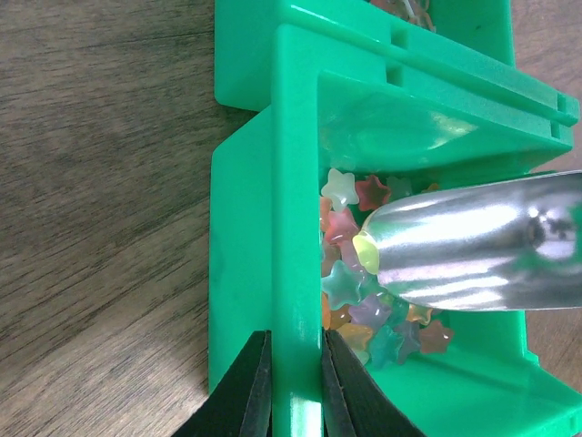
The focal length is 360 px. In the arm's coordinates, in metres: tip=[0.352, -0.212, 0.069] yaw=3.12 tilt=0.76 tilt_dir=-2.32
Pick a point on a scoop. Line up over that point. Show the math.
Scoop: at (492, 246)
Where the gripper would land: (247, 332)
Offset right in the image ≈ 0.099 m
Offset up in the image ≈ 0.029 m
Image right, in the arm's axes = (cos(yaw), sin(yaw)) = (cos(3.12), sin(3.12)) = (-1.000, 0.022)
Image up, in the arm's axes = (-sin(yaw), cos(yaw)) = (-0.022, -1.000)
Move = offset right * image right + offset up * image up = 0.099 * (-1.000, 0.022) + 0.029 * (-0.022, -1.000) = (-0.100, -0.027) m
New position = tip + move = (0.352, -0.212) + (-0.100, -0.027) = (0.252, -0.239) m
Distance to move = sqrt((-0.100)^2 + (-0.027)^2) = 0.104 m
Already lined up (within 0.02 m)? 0.104 >= 0.02, so no
